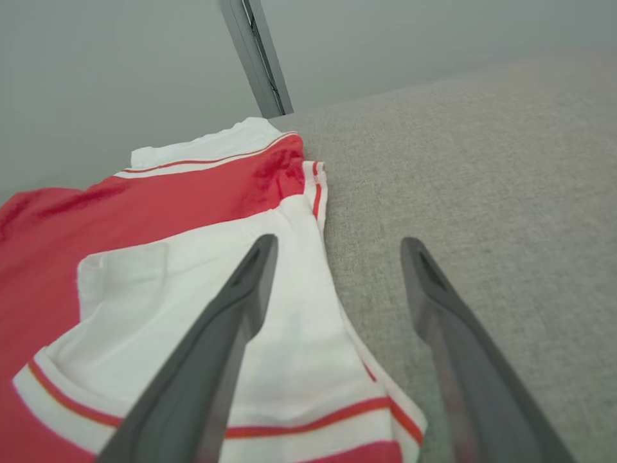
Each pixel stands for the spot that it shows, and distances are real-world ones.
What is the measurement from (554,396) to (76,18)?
2.508 ft

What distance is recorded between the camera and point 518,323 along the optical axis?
0.367ft

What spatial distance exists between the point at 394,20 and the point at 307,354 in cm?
57.8

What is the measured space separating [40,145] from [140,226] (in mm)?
683

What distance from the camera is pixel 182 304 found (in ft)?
0.52

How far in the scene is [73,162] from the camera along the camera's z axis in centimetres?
72.6

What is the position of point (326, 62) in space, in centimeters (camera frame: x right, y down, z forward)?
(3.2, -30.6, 56.4)

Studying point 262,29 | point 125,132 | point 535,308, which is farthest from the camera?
point 125,132

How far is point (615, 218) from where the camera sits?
0.13 meters

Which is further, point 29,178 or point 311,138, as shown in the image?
point 29,178

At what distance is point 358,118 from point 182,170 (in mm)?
156

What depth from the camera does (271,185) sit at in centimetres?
21.4

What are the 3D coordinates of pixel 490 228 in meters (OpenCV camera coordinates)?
(0.089, -0.001, 0.145)

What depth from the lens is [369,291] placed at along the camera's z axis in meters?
0.14

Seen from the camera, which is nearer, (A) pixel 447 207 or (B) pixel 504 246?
(B) pixel 504 246

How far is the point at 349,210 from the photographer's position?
7.08 inches

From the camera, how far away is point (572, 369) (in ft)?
0.32

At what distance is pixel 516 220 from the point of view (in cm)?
14.4

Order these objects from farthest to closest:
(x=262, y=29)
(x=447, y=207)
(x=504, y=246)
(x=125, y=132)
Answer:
(x=125, y=132)
(x=262, y=29)
(x=447, y=207)
(x=504, y=246)

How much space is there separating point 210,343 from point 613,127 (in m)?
0.26

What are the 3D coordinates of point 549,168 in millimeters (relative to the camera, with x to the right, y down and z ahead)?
(137, -36, 163)

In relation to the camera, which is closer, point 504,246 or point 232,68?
point 504,246

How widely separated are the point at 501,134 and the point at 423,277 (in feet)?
0.55
